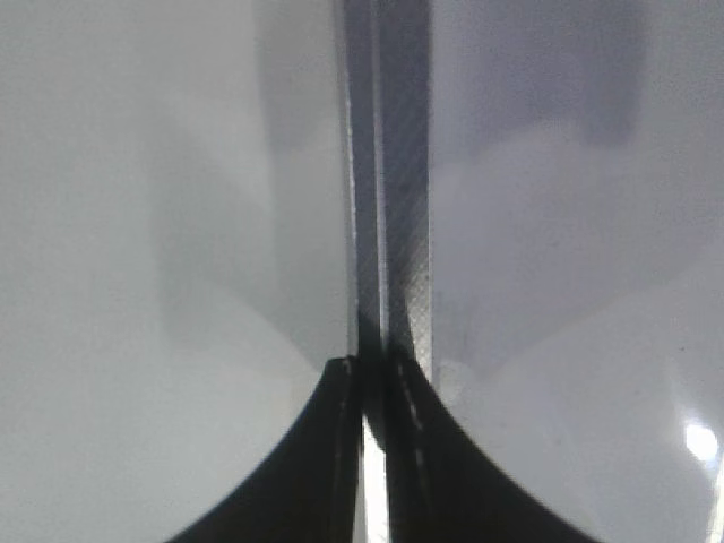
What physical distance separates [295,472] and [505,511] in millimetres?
28

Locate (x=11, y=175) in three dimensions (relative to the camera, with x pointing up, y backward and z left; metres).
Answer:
(0.014, -0.101, 0.063)

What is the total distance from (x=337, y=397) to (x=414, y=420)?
1.5 cm

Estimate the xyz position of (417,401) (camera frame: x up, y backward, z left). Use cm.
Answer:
(-2.6, -9.6, -1.0)

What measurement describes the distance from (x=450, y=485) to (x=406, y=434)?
0.049ft

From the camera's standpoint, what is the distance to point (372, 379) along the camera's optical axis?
115mm

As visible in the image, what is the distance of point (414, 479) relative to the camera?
7.5 cm

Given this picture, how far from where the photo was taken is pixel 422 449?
8.2 centimetres

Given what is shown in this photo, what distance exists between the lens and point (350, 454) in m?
0.085

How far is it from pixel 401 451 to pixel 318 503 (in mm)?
20

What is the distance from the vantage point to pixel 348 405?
0.095 metres

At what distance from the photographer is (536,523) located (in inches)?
2.52

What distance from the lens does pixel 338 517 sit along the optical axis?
67 mm

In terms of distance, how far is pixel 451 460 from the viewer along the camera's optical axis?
7.9cm

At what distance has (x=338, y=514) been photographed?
0.068 metres

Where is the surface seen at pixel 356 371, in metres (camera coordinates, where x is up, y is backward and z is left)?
(-0.023, -0.110, 0.001)
